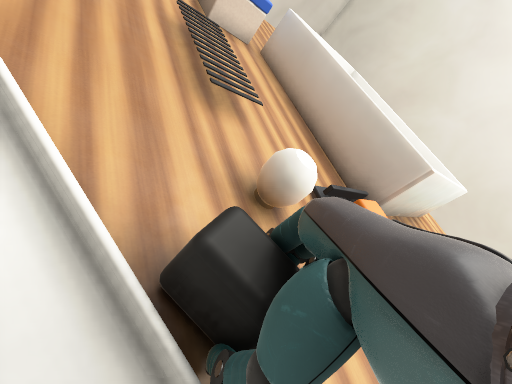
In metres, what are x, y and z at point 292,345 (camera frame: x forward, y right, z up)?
(0.077, 0.012, -0.048)

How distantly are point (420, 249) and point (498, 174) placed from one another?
71.49 inches

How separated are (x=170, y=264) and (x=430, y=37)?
7.216ft

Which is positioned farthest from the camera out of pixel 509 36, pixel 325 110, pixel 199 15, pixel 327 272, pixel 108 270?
pixel 509 36

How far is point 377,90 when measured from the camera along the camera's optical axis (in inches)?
72.83

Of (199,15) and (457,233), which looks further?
(457,233)

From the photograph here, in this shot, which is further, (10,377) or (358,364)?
(358,364)

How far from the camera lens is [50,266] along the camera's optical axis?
0.12m

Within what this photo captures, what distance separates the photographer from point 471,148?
1425 millimetres

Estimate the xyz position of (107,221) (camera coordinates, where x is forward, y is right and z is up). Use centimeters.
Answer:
(15.8, -9.7, -1.9)

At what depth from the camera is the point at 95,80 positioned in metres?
0.23

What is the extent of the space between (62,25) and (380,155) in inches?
18.39

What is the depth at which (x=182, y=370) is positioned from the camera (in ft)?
0.36

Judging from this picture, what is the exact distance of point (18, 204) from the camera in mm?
129

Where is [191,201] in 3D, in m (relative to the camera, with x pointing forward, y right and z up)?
(0.212, -0.056, -0.008)

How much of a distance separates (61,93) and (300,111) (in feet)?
1.54

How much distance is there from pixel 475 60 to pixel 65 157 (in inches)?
81.36

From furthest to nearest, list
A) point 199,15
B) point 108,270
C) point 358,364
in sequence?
point 199,15 > point 358,364 > point 108,270

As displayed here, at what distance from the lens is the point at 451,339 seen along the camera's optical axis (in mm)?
45

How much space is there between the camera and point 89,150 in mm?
181

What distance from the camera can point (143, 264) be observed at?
156mm

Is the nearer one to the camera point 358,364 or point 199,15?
point 358,364

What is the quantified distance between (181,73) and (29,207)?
0.27m
